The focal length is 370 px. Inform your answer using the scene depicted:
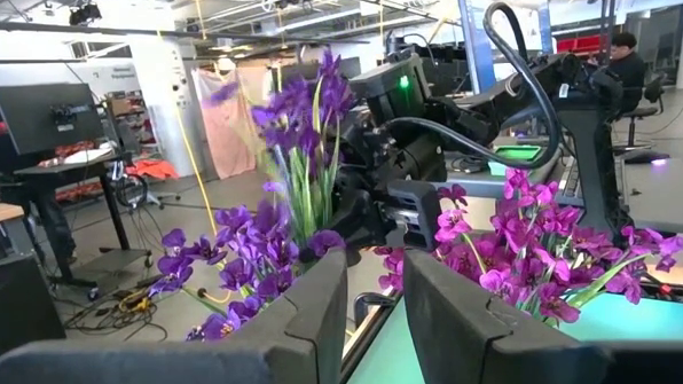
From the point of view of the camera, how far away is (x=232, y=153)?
5.76 metres

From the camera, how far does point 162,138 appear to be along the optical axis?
5200 mm

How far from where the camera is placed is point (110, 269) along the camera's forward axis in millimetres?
2860

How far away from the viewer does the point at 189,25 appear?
5239mm

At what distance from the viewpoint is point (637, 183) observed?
99.9cm

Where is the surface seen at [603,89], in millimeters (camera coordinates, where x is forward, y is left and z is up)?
(493, -350, 136)

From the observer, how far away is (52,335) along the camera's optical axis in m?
2.07

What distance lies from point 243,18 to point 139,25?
4.549 ft

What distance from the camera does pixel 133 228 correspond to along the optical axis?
3.87m

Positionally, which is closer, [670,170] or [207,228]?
[670,170]

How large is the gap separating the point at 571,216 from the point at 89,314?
295.8 cm

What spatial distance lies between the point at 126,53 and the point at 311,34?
246.9cm

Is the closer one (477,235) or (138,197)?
(477,235)

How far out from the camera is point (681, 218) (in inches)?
31.25

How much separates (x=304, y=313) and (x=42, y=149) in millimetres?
3040

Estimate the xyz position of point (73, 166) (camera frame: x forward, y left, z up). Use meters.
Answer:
(2.478, 1.798, 0.169)

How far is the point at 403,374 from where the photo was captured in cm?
55.7

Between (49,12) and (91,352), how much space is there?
231.99 inches

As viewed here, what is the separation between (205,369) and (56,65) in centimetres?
579.5

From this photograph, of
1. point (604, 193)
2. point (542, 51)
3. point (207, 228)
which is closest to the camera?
point (604, 193)

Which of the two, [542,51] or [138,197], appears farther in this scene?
[138,197]

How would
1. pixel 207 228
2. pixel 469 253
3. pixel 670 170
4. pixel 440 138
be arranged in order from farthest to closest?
1. pixel 207 228
2. pixel 670 170
3. pixel 440 138
4. pixel 469 253

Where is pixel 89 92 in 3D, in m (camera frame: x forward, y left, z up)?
(2.686, 1.825, 0.723)
